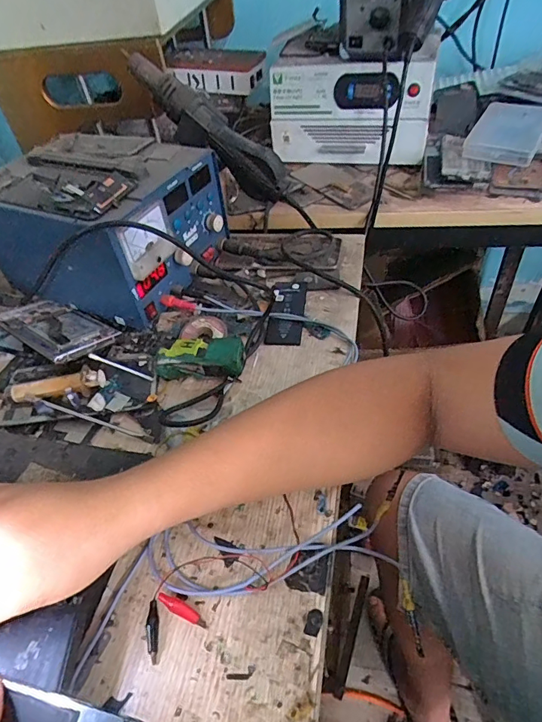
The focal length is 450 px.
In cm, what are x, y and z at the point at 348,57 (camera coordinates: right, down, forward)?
(11.9, -46.7, 69.3)

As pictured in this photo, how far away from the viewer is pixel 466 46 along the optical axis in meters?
0.900

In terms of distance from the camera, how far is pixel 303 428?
32.7cm

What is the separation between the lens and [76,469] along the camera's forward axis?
37.6cm

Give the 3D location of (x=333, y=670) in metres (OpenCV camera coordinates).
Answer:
(0.103, 0.513, 0.745)

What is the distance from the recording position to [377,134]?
71.0cm

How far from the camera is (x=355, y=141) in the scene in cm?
73.3

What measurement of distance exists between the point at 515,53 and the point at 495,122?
0.177m

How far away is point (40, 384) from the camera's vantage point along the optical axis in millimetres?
431

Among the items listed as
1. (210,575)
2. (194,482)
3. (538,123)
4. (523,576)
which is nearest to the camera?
(194,482)

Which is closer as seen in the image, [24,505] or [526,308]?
[24,505]

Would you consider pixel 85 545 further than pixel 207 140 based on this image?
No

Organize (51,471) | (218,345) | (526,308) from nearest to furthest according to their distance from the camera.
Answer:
(51,471) → (218,345) → (526,308)

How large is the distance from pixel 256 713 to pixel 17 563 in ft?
0.551

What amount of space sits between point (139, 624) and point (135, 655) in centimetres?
1.9

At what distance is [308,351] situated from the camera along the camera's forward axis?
0.467 metres

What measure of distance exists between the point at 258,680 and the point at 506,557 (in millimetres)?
353

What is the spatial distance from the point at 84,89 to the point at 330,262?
0.444 meters

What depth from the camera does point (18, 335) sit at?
481 mm

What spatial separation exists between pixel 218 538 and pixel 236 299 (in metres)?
0.276

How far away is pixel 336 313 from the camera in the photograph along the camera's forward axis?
0.500 metres

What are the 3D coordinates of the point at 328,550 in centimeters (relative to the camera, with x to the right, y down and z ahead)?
(4.2, 13.8, 32.9)

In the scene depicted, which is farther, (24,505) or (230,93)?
(230,93)
